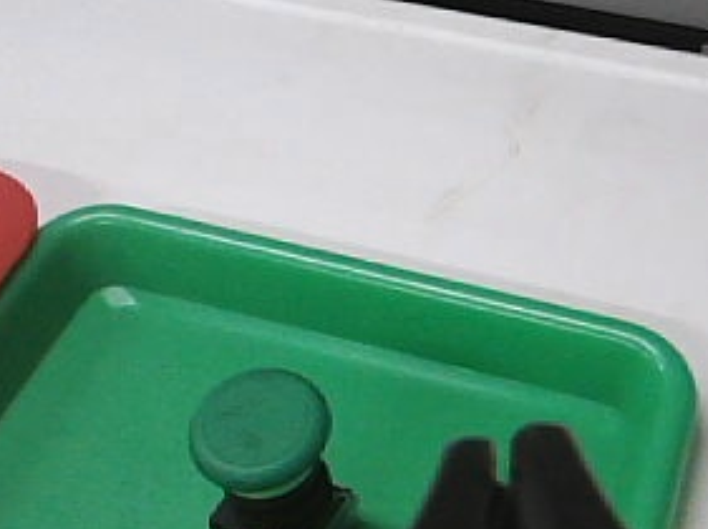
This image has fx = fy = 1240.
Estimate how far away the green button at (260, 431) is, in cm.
32.8
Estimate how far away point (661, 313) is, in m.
0.468
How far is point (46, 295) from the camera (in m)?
0.454
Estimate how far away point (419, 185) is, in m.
0.516
